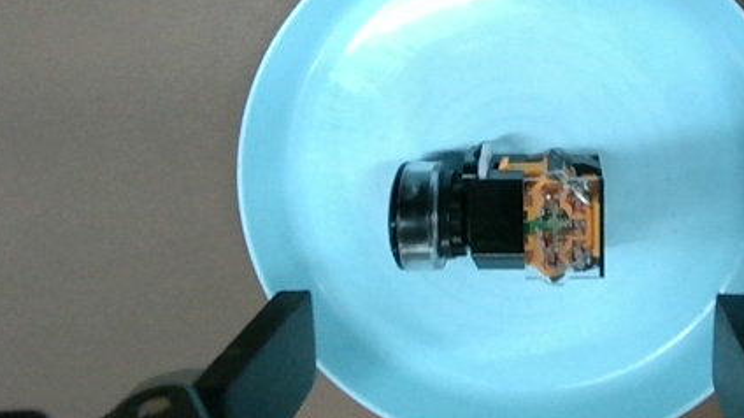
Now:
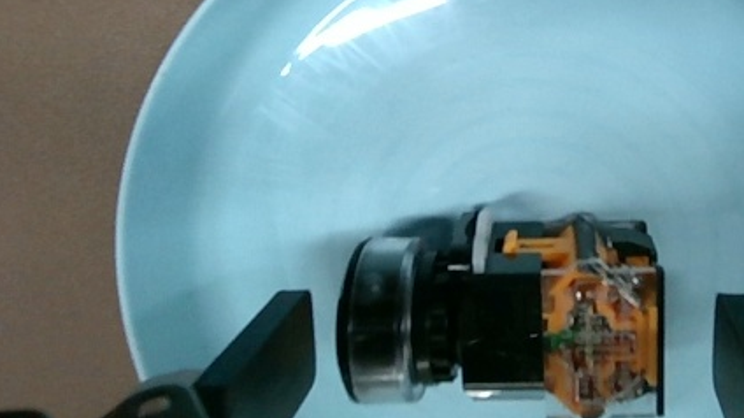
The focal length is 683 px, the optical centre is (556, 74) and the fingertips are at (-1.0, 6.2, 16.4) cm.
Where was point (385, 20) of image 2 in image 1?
[419, 13]
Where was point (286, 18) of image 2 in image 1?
[352, 12]
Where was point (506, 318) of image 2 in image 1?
[501, 213]
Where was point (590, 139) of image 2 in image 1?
[561, 97]
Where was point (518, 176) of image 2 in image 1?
[511, 122]
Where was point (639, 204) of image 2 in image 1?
[594, 143]
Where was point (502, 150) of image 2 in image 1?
[500, 103]
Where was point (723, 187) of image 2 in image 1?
[653, 131]
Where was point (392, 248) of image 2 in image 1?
[423, 168]
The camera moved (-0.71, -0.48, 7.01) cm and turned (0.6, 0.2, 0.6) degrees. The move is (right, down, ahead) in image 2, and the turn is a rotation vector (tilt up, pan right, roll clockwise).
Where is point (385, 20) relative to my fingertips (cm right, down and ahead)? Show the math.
Same point in image 1: (419, 13)
Lens distortion: small
Without the rotation = (419, 13) rotated by (-0.6, -0.2, -0.6) degrees = (416, 22)
Shift in x = 416 − 385 = 31 px
Pixels from centre = 416 − 556 = -140 px
Depth = (focal length × move right − pixels from centre × move ahead) ÷ shift = (683 × (-0.71) − (-140) × 7.01) ÷ 31 = (-484.93 − (-981.4)) ÷ 31 = 496.47 ÷ 31 = 16.0 cm
Right of the camera = (x − centre x) × depth ÷ focal length = (385 − 556) × 16.0 ÷ 683 = -4.0 cm
Down from the camera = (y − centre y) × depth ÷ focal length = (20 − 74) × 16.0 ÷ 683 = -1.3 cm
Offset = (right, down, depth) − fingertips = (-4.0, -1.3, 16.0) − (-1.0, 6.2, 16.4) = (-3.0, -7.5, -0.4) cm
Is that point where the fingertips would close? no
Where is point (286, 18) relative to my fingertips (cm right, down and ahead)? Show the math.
Same point in image 1: (352, 12)
Lens distortion: small
Without the rotation = (352, 12) rotated by (-0.6, -0.2, -0.6) degrees = (349, 21)
Shift in x = 349 − 286 = 63 px
Pixels from centre = 349 − 556 = -207 px
Depth = (focal length × move right − pixels from centre × move ahead) ÷ shift = (683 × (-0.71) − (-207) × 7.01) ÷ 63 = (-484.93 − (-1451.07)) ÷ 63 = 966.14 ÷ 63 = 15.3 cm
Right of the camera = (x − centre x) × depth ÷ focal length = (286 − 556) × 15.3 ÷ 683 = -6.0 cm
Down from the camera = (y − centre y) × depth ÷ focal length = (18 − 74) × 15.3 ÷ 683 = -1.3 cm
Offset = (right, down, depth) − fingertips = (-6.0, -1.3, 15.3) − (-1.0, 6.2, 16.4) = (-5.0, -7.5, -1.1) cm
Is that point where the fingertips would close? no
